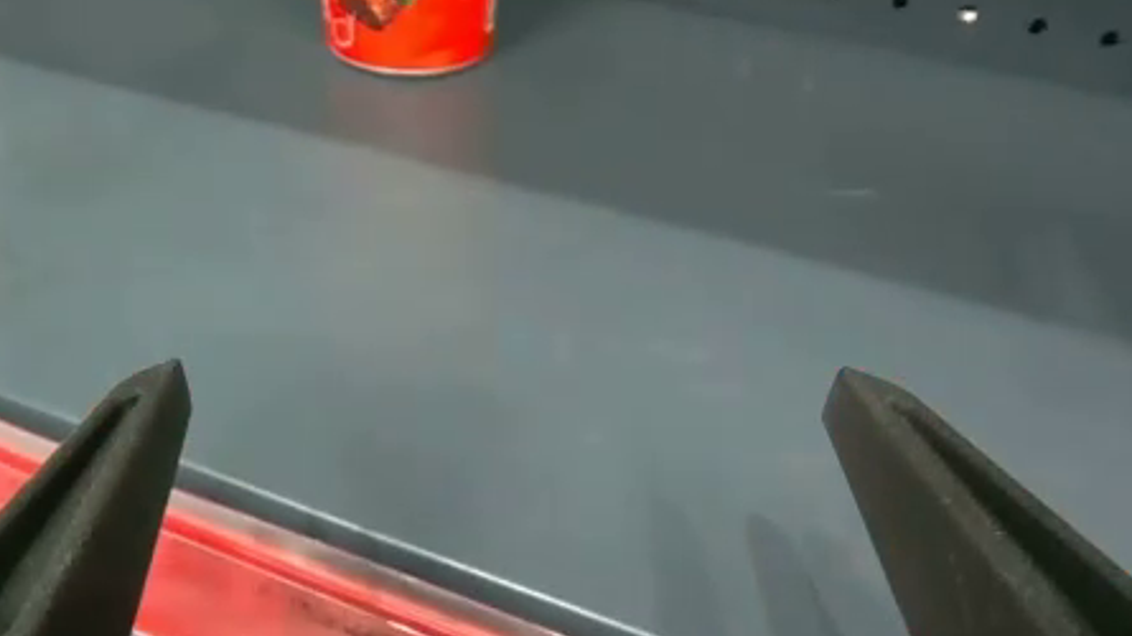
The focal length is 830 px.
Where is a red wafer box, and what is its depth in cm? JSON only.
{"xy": [410, 21], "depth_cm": 32.6}
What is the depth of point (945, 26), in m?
0.362
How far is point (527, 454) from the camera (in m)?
0.212
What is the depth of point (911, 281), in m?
0.260
